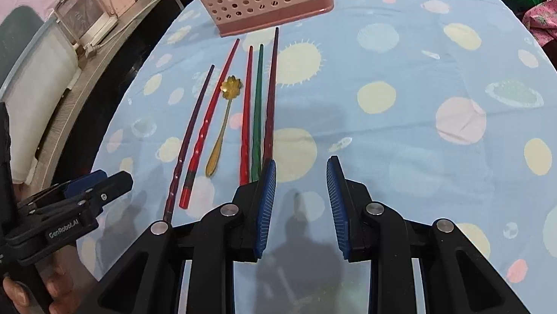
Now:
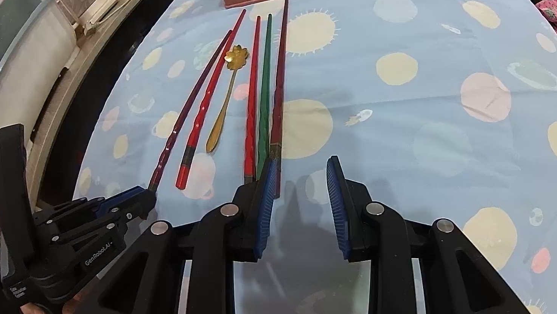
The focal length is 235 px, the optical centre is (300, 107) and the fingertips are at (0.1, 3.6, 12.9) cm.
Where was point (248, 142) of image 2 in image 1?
[242, 168]
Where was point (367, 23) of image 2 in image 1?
[353, 53]
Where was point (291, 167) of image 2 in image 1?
[281, 188]
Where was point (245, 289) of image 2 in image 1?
[244, 292]
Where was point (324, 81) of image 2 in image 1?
[310, 111]
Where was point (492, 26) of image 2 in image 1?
[473, 48]
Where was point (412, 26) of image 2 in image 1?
[393, 54]
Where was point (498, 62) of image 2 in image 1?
[476, 85]
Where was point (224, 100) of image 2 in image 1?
[221, 128]
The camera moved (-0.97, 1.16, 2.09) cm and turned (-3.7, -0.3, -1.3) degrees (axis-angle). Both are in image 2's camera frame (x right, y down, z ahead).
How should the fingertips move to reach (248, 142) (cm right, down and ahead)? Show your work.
Match in image 1: (242, 168)
Lens distortion: small
Corrected for the turn = (242, 168) rotated by (3.7, 0.3, 1.3) degrees = (243, 151)
Parallax in y = 151 - 142 = 9 px, too small to triangulate
Estimated depth ≈ 17.8 cm
Right of the camera ≈ -4.1 cm
Down from the camera ≈ 2.7 cm
Offset = (right, down, depth) - fingertips = (-4.1, 2.7, 17.8) - (0.1, 3.6, 12.9) = (-4.2, -0.9, 4.9) cm
If I closed now, would that point be between the fingertips? no
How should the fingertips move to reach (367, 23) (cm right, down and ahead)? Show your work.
Match in image 1: (353, 53)
Lens distortion: too large to triangulate
Estimated depth ≈ 21.4 cm
Right of the camera ≈ 6.6 cm
Down from the camera ≈ -8.2 cm
Offset = (right, down, depth) - fingertips = (6.6, -8.2, 21.4) - (0.1, 3.6, 12.9) = (6.5, -11.8, 8.5) cm
If I closed now, would that point be between the fingertips? no
